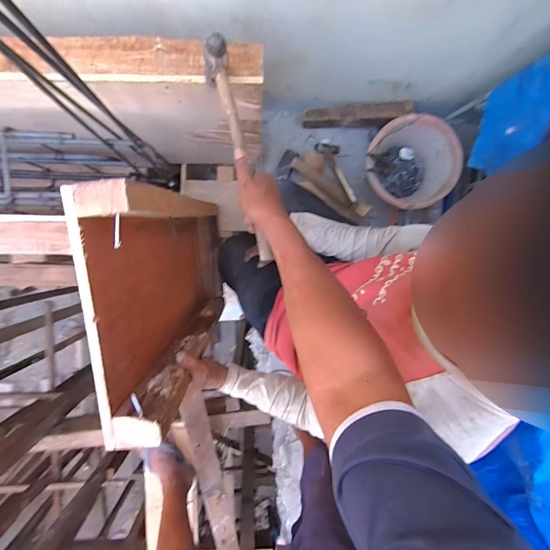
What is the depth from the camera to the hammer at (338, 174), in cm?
89.6
